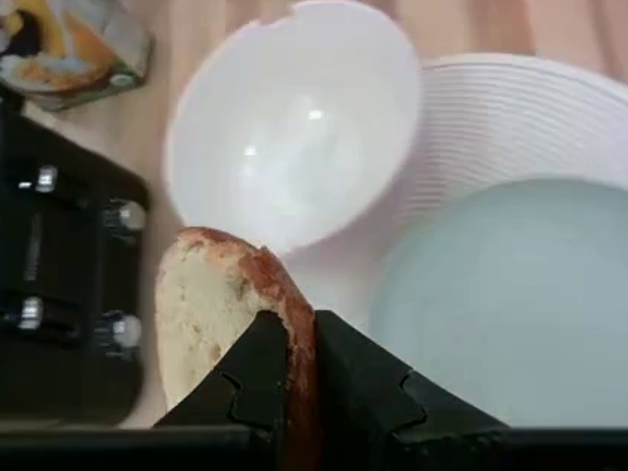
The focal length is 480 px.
Which is closer: pixel [169, 33], the bread slice at [205, 304]? Answer in a sentence.

The bread slice at [205, 304] is in front.

Depth-wise, which is further back, pixel [117, 79] or pixel [588, 17]? Answer in a sentence.

Pixel [117, 79] sits farther back.

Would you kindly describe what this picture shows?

A gripper with black fingers holds a piece of bread above a wooden surface with a white bowl, a pale bluish round dish, a ridged white round item, a black object with metallic knobs and part of a colourful package.

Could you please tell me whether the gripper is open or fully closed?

The gripper is partly closed, with its fingers holding a piece of bread.

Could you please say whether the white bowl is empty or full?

It looks empty.

Q: distance between pixel [430, 157] and the bread slice at [205, 304]? In centimeters, please. A rough figure will do. Tell me briefly.

Approximately 29 centimetres.

